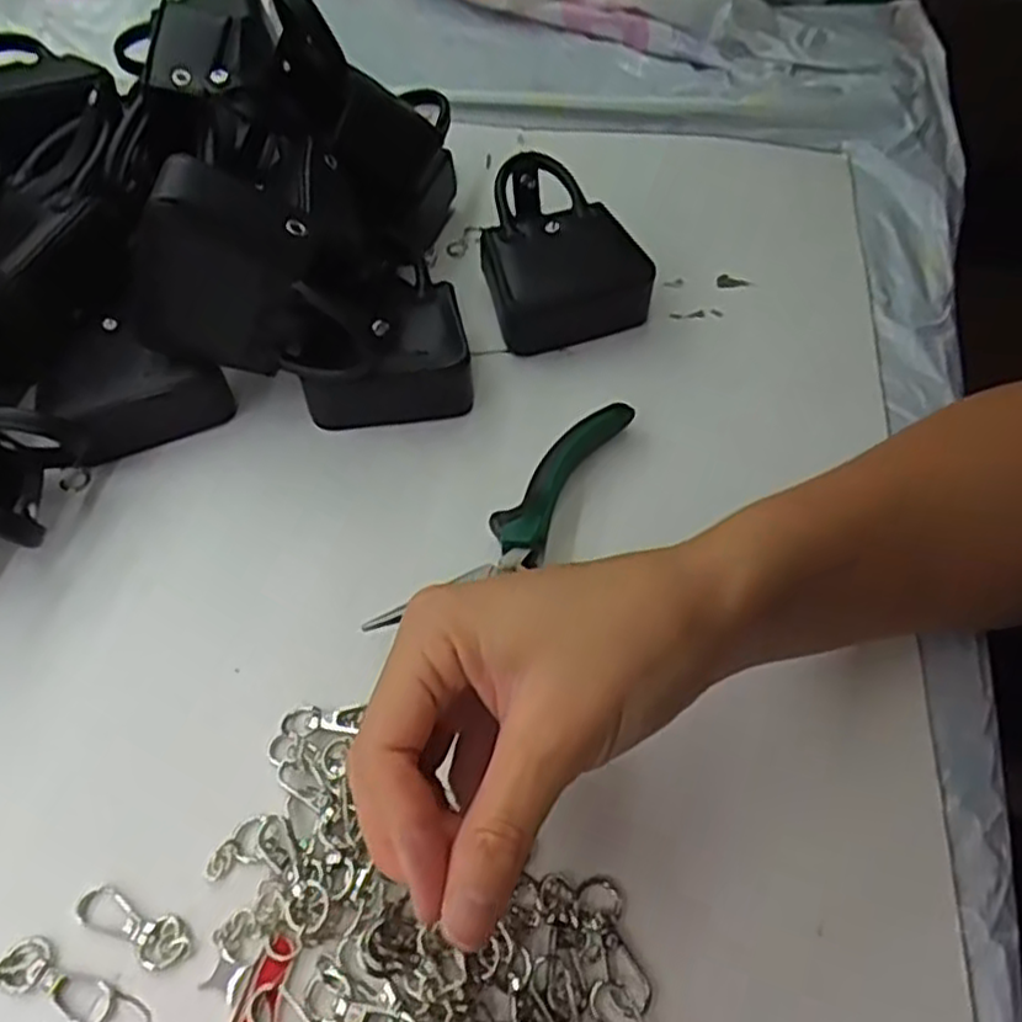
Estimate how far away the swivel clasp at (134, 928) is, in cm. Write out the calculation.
Edge pixels: (89, 891), (184, 959)
Physical span ~ 3.8 cm
Apparent span = sqrt((184 - 89)**2 + (959 - 891)**2) = 117 px
Focal length ~ 830 px
Depth = focal length * physical span / apparent span = 830 * 3.8 / 117 = 27.0 cm
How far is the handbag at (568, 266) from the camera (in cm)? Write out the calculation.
Edge pixels: (536, 151), (536, 354)
Physical span ~ 10.4 cm
Apparent span = 354 - 151 = 203 px
Depth = focal length * physical span / apparent span = 830 * 10.4 / 203 = 42.5 cm
